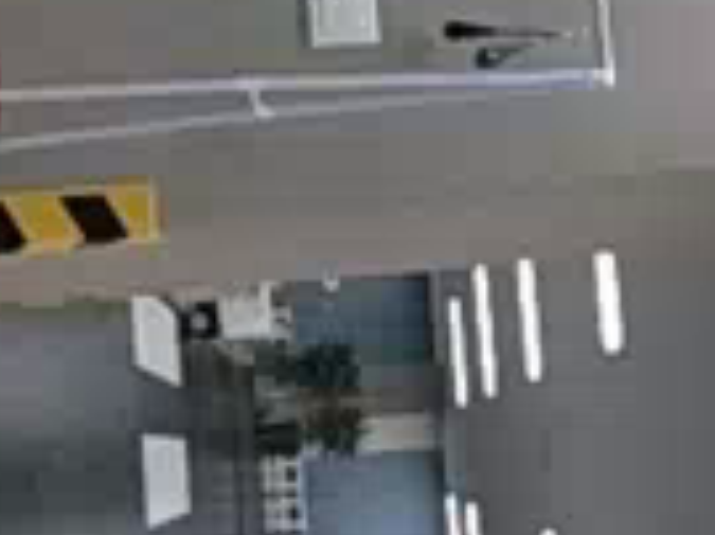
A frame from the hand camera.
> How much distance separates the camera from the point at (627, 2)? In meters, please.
2.131 m.
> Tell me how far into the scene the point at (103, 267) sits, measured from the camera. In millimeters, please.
2366 mm.
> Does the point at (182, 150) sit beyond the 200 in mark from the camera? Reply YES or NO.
NO.
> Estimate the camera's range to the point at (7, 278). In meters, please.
2.413 m.
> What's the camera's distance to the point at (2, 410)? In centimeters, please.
383.5 cm.
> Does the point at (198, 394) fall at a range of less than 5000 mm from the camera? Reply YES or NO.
NO.
